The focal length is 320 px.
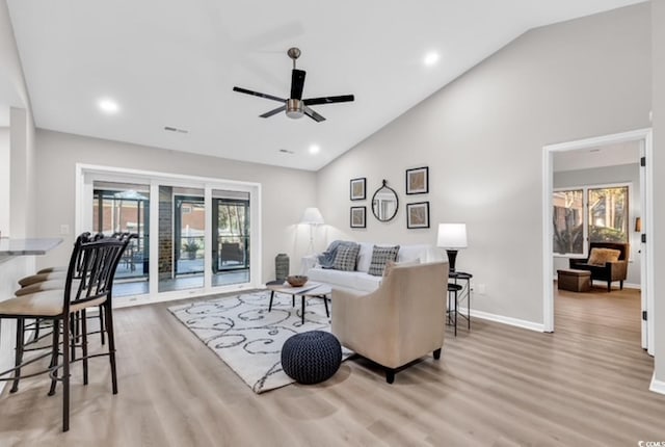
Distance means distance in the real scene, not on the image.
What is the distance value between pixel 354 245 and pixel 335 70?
2.76m

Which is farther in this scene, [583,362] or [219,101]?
[219,101]

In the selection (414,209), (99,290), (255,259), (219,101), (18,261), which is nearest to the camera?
(99,290)

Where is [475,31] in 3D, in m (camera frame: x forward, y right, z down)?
(3.70, 1.67, -2.25)

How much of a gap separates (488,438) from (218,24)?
396 cm

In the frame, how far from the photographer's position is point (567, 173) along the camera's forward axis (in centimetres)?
738

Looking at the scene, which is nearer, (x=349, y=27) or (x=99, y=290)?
(x=99, y=290)

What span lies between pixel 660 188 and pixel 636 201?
5333mm

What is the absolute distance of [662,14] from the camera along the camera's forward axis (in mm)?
2328

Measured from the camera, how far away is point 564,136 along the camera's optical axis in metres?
3.58

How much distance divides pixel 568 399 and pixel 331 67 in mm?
3964

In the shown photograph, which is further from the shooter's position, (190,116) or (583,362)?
(190,116)

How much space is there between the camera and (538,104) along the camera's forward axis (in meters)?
3.77

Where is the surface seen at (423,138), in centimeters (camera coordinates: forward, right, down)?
(496, 143, -133)

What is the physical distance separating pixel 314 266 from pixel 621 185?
21.6ft

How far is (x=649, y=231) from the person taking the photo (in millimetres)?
2961

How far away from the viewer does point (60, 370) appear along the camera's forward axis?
2658 mm

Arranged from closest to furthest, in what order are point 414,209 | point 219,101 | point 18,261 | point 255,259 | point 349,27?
point 18,261 < point 349,27 < point 219,101 < point 414,209 < point 255,259

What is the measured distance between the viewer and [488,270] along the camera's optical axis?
13.8 feet

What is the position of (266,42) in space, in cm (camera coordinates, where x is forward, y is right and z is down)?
(335, -70, -193)

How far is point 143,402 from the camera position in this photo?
219 centimetres

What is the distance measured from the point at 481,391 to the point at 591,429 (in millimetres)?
631

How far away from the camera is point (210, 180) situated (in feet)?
18.5
